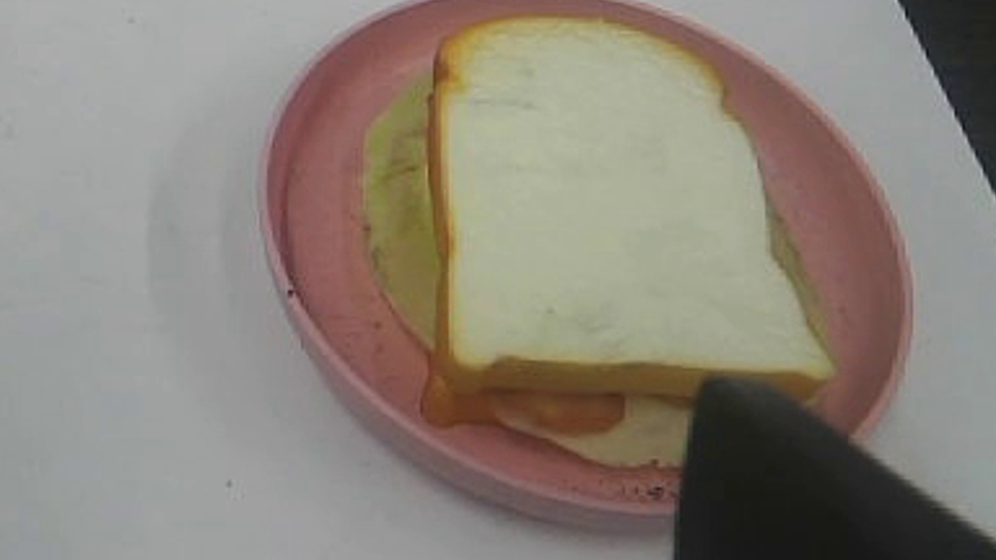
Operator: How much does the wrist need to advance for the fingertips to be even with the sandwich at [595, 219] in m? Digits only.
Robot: 0.249
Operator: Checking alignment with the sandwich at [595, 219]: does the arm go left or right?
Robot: right
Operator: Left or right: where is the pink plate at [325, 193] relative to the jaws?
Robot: right
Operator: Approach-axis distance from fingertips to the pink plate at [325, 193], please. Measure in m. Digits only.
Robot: 0.299
